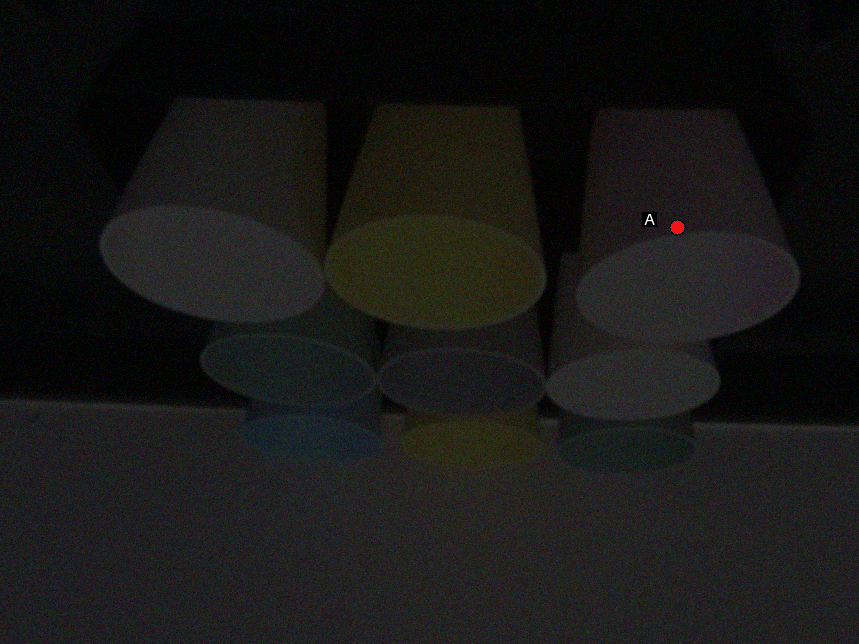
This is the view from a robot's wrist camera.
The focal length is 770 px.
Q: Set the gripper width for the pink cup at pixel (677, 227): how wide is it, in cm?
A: 6.6 cm.
